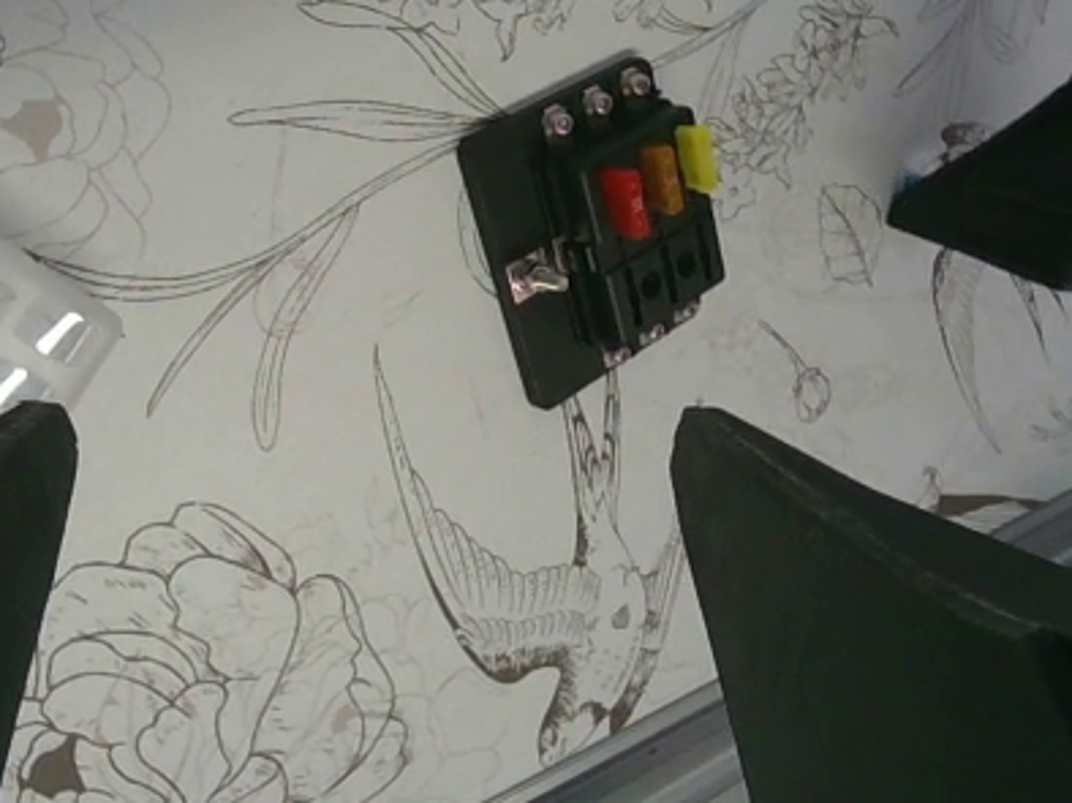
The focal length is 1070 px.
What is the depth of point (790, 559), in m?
0.107
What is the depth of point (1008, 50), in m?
0.417
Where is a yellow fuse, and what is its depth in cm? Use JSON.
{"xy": [662, 178], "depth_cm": 29.0}
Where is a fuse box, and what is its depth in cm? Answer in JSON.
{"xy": [589, 183], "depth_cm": 28.7}
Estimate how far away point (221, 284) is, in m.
0.259
